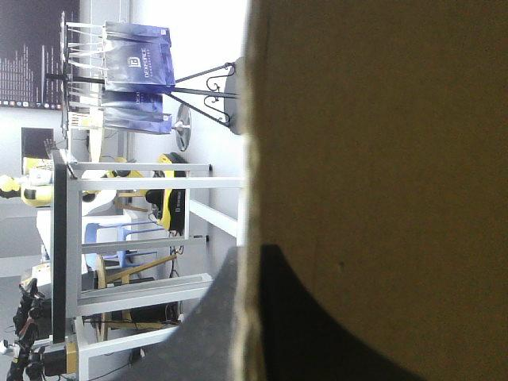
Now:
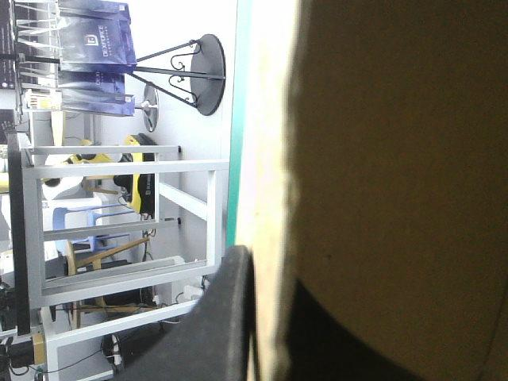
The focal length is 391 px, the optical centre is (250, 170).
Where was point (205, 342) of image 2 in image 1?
on the gripper
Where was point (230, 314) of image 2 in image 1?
on the gripper
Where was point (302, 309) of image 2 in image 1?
on the gripper
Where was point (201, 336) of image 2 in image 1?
on the gripper
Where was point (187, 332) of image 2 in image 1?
on the gripper
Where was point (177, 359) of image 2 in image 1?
on the gripper
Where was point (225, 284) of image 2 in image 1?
on the gripper
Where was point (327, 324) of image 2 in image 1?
on the gripper
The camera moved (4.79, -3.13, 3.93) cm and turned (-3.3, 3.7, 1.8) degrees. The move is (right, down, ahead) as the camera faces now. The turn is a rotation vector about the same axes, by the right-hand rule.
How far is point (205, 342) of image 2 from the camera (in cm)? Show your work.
In image 1: it moves with the camera, so can't triangulate
Estimated depth: about 7.0 cm
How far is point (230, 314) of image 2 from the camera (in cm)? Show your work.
In image 1: it moves with the camera, so can't triangulate
Estimated depth: about 8.0 cm
